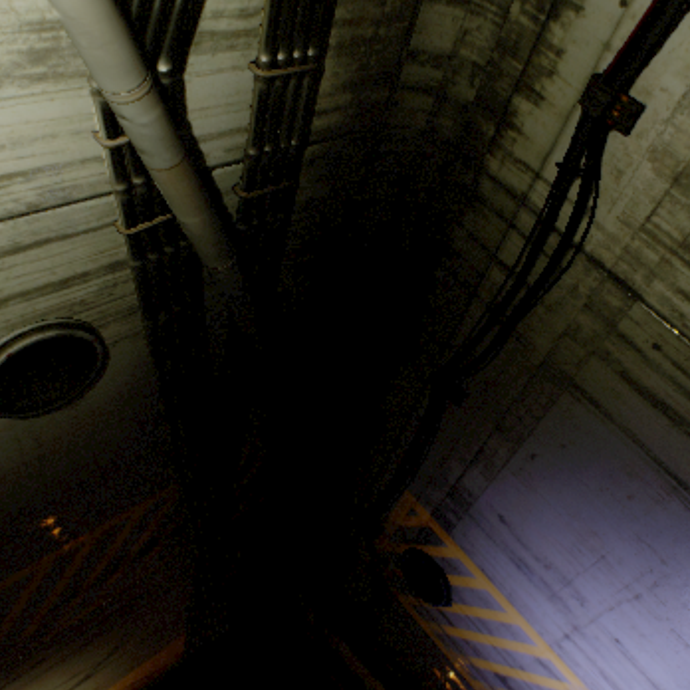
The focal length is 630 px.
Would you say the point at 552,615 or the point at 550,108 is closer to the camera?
the point at 550,108

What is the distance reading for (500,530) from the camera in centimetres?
641

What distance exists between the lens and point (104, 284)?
4.20m

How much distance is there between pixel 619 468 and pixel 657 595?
1.24 m

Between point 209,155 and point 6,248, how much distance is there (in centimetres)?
125

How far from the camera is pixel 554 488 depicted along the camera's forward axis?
5.60 metres

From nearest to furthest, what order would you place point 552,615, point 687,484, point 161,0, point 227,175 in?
point 161,0
point 227,175
point 687,484
point 552,615

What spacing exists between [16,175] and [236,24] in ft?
4.49

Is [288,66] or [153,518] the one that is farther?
[153,518]

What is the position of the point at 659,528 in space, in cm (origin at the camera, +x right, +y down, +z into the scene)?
(256, 149, 488)

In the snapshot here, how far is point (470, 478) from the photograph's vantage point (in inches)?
254

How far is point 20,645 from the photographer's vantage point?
718 centimetres

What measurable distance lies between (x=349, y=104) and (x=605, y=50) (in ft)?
5.60

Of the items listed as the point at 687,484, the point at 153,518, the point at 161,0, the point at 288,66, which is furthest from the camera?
the point at 153,518

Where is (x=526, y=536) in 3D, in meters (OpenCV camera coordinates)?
(1.84, 1.92, 6.14)

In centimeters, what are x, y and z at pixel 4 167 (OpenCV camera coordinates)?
(-161, -85, 324)

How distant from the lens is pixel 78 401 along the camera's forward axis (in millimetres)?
4858

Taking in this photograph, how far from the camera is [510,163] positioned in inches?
185

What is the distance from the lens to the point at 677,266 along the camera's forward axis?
4.00 m

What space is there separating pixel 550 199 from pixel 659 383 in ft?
5.09

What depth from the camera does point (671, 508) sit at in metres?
4.72

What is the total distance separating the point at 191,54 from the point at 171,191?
71cm

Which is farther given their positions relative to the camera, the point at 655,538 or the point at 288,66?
the point at 655,538
